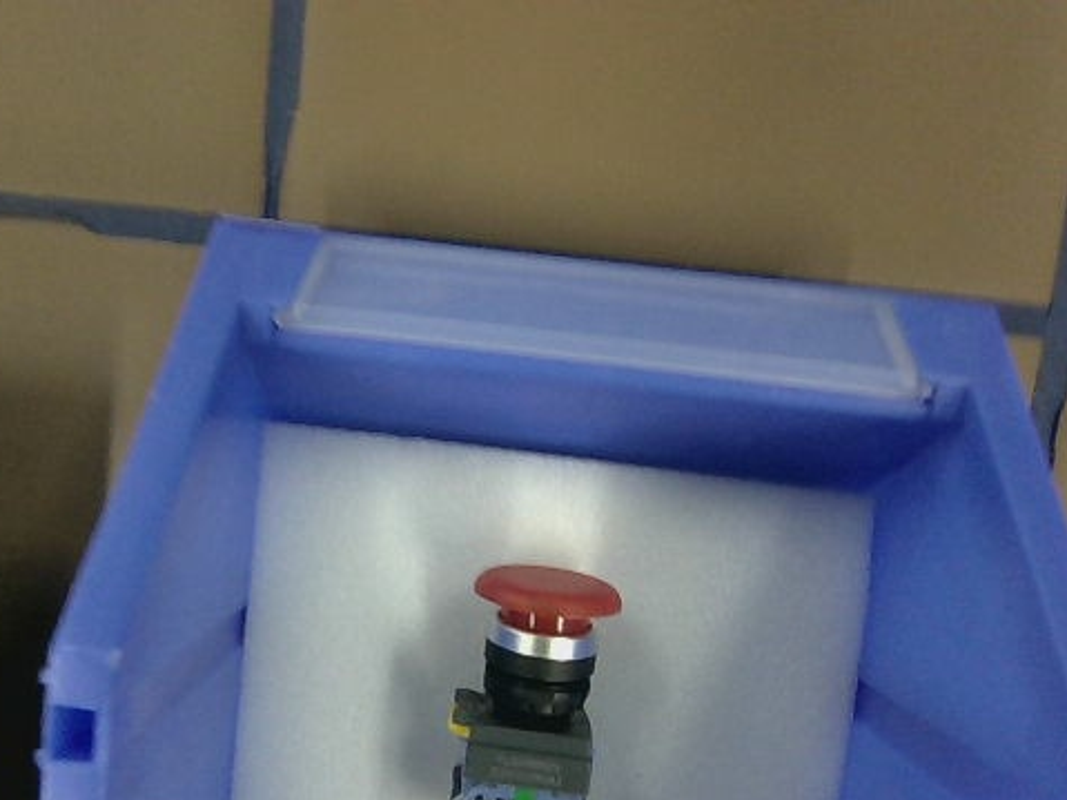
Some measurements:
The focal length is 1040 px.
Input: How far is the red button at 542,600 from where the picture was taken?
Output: 260 millimetres
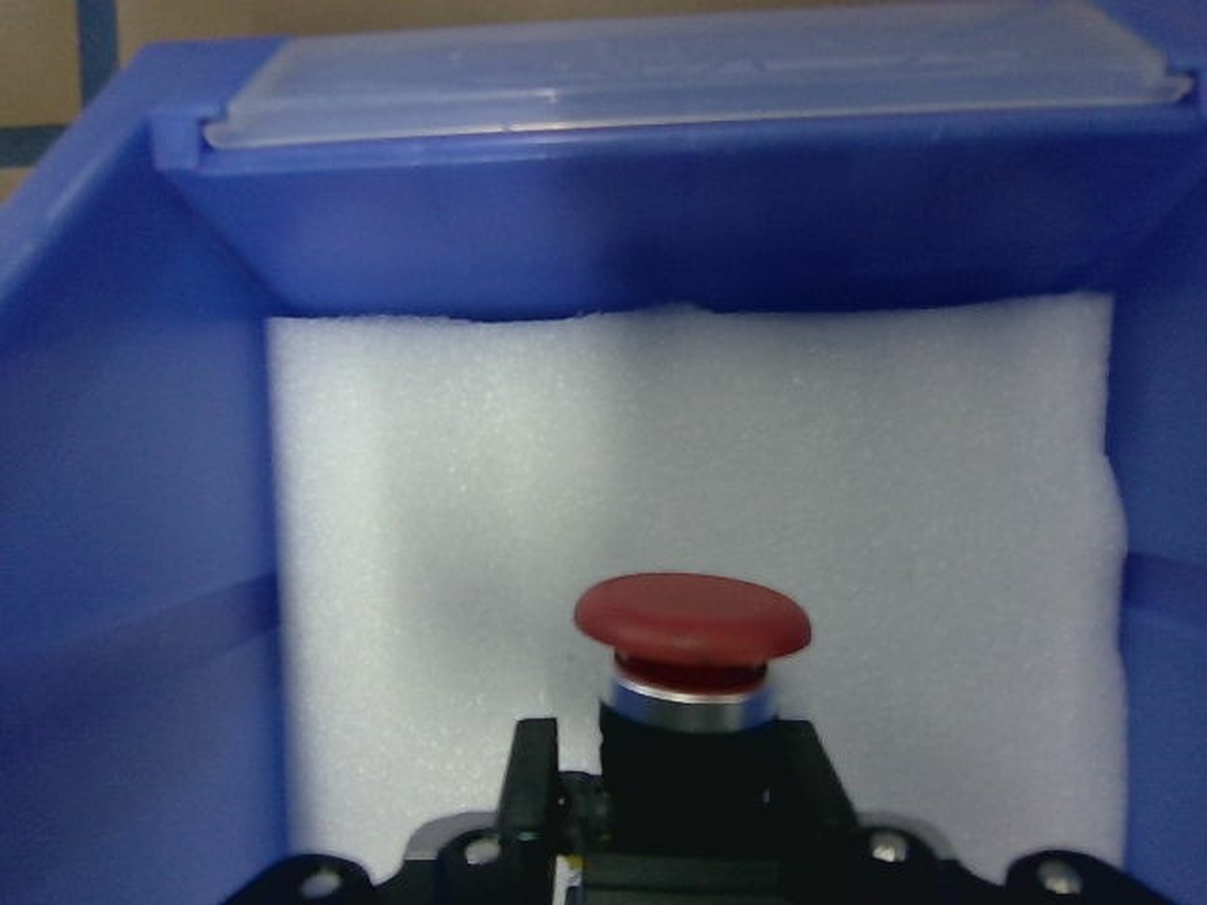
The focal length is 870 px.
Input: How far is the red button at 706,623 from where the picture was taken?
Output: 126 millimetres
